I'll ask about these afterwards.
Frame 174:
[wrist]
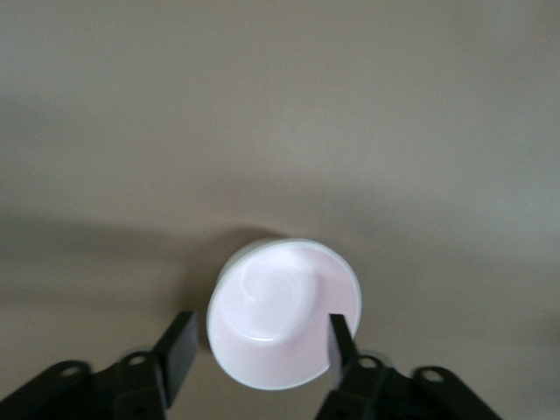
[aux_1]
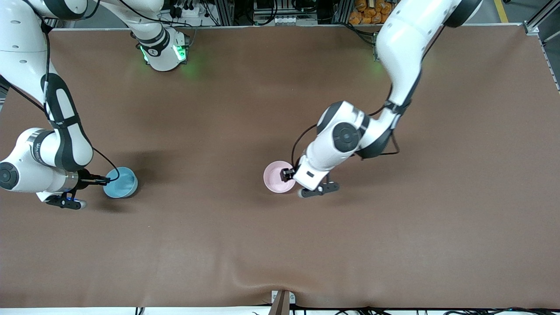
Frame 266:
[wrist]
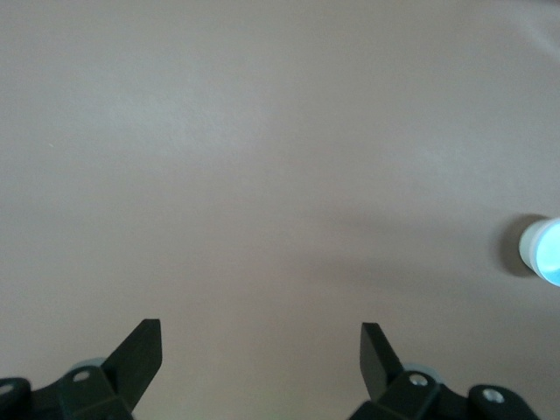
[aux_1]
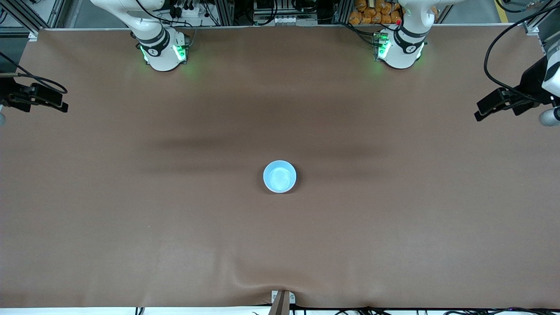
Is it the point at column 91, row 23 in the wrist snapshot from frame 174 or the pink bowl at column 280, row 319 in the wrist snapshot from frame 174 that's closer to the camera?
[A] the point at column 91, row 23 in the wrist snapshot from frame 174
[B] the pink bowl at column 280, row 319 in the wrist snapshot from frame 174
A
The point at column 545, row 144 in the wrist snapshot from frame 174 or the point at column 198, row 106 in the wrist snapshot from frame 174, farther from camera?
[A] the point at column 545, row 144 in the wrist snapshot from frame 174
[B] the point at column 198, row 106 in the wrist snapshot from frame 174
A
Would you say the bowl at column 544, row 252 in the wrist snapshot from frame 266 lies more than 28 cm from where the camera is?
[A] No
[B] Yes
B
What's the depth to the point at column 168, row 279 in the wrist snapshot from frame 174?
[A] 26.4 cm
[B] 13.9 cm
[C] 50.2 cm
A
